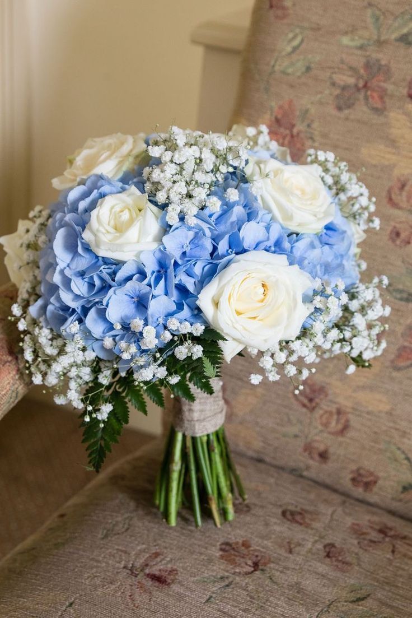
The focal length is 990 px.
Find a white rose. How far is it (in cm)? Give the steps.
Pixel: (256, 301)
Opposite edges: (210, 325), (309, 275)
Apparent size = √((309 − 210)² + (325 − 275)²) = 111 px
True size ≈ 7.9 cm
Distance = focal length × true size / apparent size = 990 × 7.9 / 111 = 70.5 cm
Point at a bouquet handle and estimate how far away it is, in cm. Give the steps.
Pixel: (197, 460)
Opposite edges: (196, 526), (199, 390)
Apparent size = √((199 − 196)² + (526 − 390)²) = 136 px
True size ≈ 11.7 cm
Distance = focal length × true size / apparent size = 990 × 11.7 / 136 = 85.2 cm
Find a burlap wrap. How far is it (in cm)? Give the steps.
Pixel: (199, 412)
Opposite edges: (173, 426), (222, 398)
Apparent size = √((222 − 173)² + (426 − 398)²) = 56 px
True size ≈ 4.7 cm
Distance = focal length × true size / apparent size = 990 × 4.7 / 56 = 83.1 cm
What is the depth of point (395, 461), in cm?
92.6
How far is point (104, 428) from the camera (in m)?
0.755
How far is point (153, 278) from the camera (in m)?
0.715
